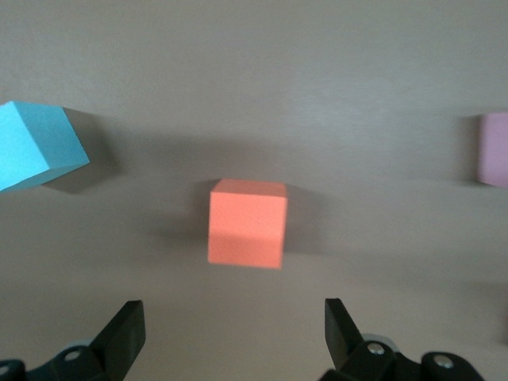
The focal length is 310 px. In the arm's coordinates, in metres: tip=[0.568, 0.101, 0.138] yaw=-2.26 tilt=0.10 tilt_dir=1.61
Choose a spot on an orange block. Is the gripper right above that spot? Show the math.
Orange block: pixel (247, 223)
Spot straight below the gripper: (247, 253)
Gap right in the picture ≈ 0.000 m
Gap up in the picture ≈ 0.025 m
Picture right, in the arm's axes = (cos(yaw), sin(yaw)) = (cos(-2.26), sin(-2.26)) = (-0.636, -0.772)
Picture up, in the arm's axes = (-sin(yaw), cos(yaw)) = (0.772, -0.636)
Move = gap right × picture right + gap up × picture up = 0.000 × (-0.636, -0.772) + 0.025 × (0.772, -0.636) = (0.019, -0.016) m
Target = tip + move = (0.568, 0.101) + (0.019, -0.016) = (0.587, 0.085) m
Distance to move = √(0.019² + (-0.016)²) = 0.025 m
Lined up (within 0.02 m)? 0.025 ≥ 0.02, so no
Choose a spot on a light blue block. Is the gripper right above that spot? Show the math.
Light blue block: pixel (36, 143)
Spot straight below the gripper: (247, 253)
Gap right in the picture ≈ -0.170 m
Gap up in the picture ≈ 0.084 m
Picture right, in the arm's axes = (cos(yaw), sin(yaw)) = (cos(-2.26), sin(-2.26)) = (-0.636, -0.772)
Picture up, in the arm's axes = (-sin(yaw), cos(yaw)) = (0.772, -0.636)
Move = gap right × picture right + gap up × picture up = -0.170 × (-0.636, -0.772) + 0.084 × (0.772, -0.636) = (0.173, 0.078) m
Target = tip + move = (0.568, 0.101) + (0.173, 0.078) = (0.741, 0.179) m
Distance to move = √(0.173² + 0.078²) = 0.190 m
Lined up (within 0.02 m)? 0.190 ≥ 0.02, so no
